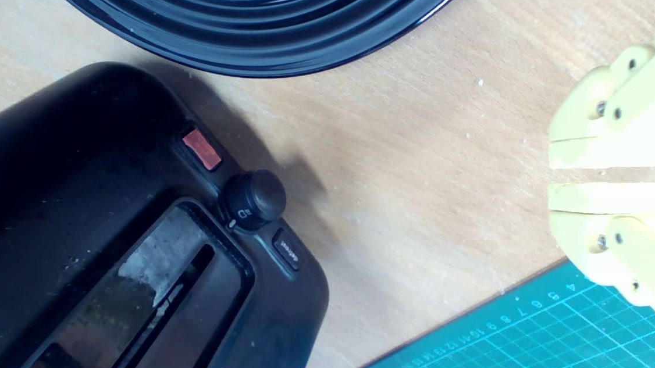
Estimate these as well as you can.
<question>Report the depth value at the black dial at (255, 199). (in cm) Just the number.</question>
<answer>24</answer>
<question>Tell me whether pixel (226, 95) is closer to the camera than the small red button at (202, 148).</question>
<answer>No</answer>
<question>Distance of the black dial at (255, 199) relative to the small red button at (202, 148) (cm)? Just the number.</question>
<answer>4</answer>
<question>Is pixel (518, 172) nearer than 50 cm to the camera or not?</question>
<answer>Yes</answer>
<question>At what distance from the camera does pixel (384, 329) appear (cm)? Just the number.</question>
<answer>37</answer>
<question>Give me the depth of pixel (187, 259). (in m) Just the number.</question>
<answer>0.22</answer>
